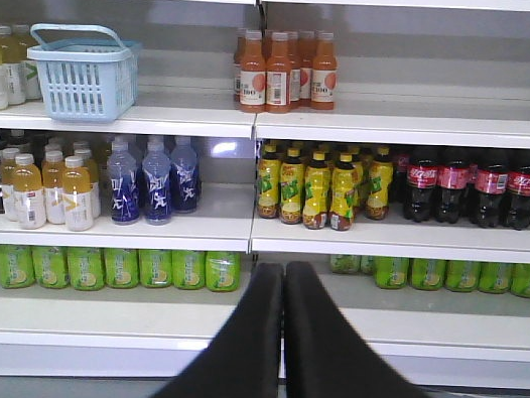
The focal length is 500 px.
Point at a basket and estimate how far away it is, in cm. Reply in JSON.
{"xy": [88, 77], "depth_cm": 107.3}
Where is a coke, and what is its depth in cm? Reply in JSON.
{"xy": [527, 162], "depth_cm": 131.6}
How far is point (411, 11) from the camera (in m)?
1.405
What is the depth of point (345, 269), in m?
1.370
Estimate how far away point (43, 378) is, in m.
1.353
